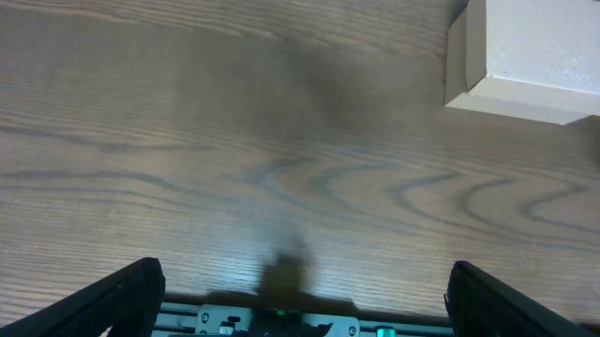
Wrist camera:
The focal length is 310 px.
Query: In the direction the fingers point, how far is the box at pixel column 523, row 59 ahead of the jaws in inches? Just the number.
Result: 12.4
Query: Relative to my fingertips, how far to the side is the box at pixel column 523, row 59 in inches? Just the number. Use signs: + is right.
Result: +10.5
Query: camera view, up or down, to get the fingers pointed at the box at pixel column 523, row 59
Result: up
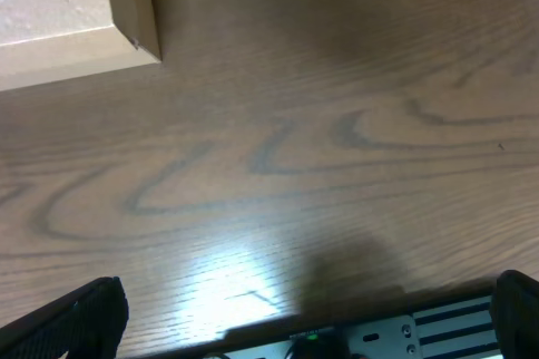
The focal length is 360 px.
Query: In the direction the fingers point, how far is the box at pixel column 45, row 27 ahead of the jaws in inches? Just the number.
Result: 8.6
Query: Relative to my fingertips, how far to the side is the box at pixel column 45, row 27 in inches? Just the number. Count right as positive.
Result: -7.6
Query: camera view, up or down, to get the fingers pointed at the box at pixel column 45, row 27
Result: up
